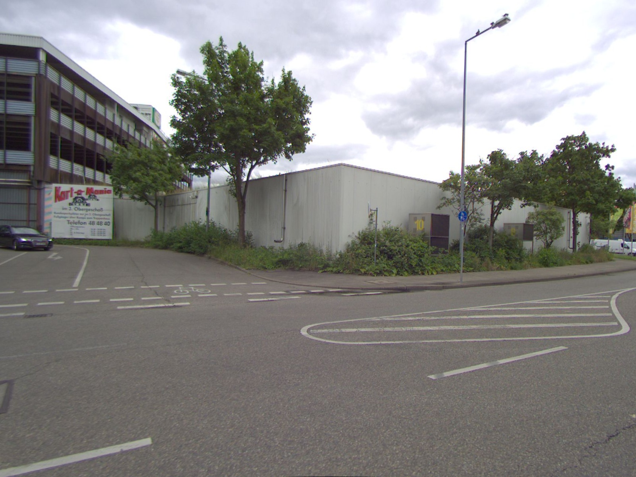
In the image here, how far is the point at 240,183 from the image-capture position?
24939 mm

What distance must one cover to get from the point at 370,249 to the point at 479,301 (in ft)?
25.5

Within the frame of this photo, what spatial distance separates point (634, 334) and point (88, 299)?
36.2 feet

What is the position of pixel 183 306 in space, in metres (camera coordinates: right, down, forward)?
(-2.97, 1.46, 8.83)

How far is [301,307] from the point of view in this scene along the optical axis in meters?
8.61

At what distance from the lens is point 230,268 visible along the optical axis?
55.6 ft

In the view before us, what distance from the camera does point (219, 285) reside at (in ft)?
39.7

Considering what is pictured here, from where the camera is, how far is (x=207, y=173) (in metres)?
26.7

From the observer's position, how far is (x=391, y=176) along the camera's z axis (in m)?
20.0

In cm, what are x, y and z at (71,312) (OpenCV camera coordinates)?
(-481, 139, 784)

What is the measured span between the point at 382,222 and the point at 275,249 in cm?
609

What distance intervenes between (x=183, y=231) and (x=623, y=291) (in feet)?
79.4

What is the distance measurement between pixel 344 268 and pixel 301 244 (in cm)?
352

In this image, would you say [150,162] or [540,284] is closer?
[540,284]

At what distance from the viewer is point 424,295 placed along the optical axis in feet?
36.8

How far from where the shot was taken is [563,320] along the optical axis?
24.7 feet

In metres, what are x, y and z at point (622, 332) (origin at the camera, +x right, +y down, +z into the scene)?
(5.28, 1.56, 6.57)

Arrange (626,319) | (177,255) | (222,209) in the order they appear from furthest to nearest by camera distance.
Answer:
(222,209) → (177,255) → (626,319)

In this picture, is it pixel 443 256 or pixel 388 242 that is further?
pixel 443 256

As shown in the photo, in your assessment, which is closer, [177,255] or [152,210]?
[177,255]

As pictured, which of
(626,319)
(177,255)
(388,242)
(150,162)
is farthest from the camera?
(150,162)

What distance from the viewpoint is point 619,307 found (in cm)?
921

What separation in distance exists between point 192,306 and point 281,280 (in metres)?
5.39
